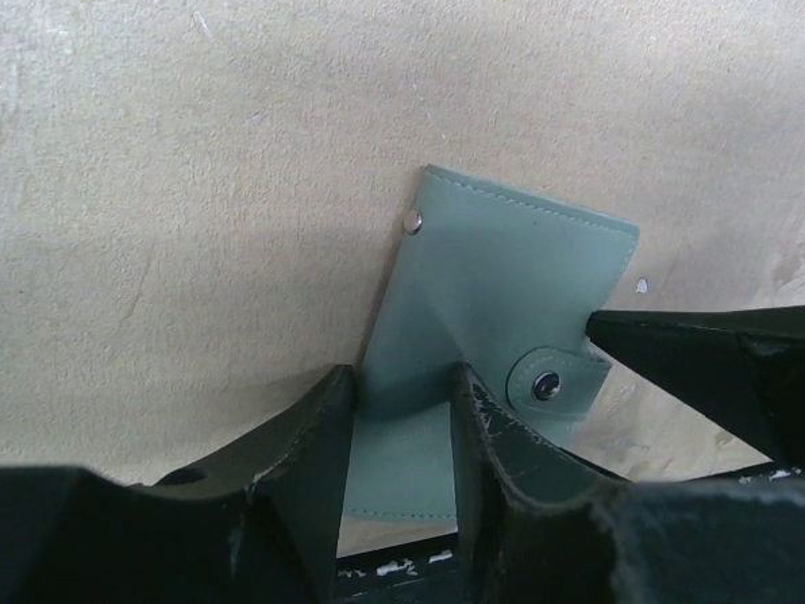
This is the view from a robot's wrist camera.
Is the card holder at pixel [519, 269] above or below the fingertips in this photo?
above
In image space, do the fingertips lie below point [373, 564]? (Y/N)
N
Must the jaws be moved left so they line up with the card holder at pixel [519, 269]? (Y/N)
N
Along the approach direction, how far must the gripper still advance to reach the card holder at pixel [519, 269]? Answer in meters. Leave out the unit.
0.021
